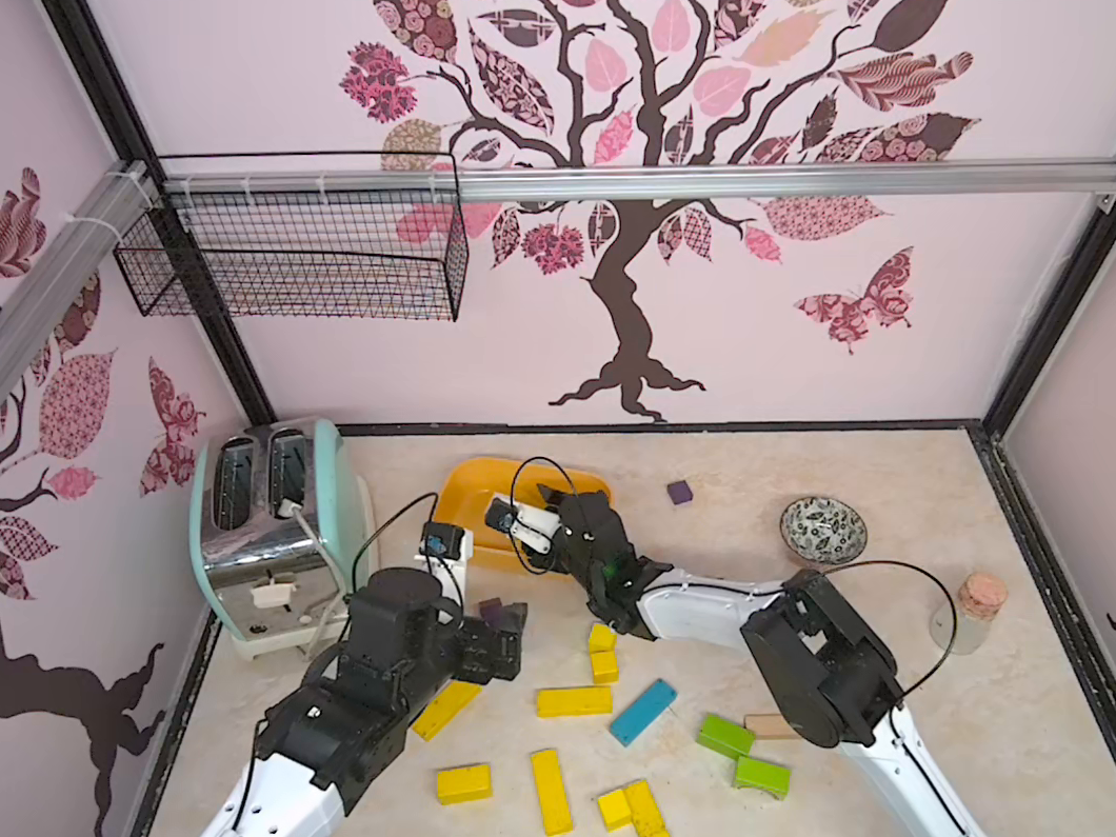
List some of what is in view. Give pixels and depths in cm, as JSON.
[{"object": "yellow short block", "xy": [476, 782], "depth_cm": 85.7}, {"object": "teal long block", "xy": [628, 728], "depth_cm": 91.4}, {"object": "black wire basket", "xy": [179, 259], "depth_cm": 102.5}, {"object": "yellow horizontal mid block", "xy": [550, 701], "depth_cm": 93.2}]
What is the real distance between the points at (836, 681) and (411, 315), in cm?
61.5
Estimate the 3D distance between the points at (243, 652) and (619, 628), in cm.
48.2
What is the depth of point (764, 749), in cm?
90.1
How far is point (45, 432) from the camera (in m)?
0.774
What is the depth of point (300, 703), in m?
0.547
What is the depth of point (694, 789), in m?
0.872
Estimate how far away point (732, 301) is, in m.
1.125
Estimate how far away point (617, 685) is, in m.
0.958
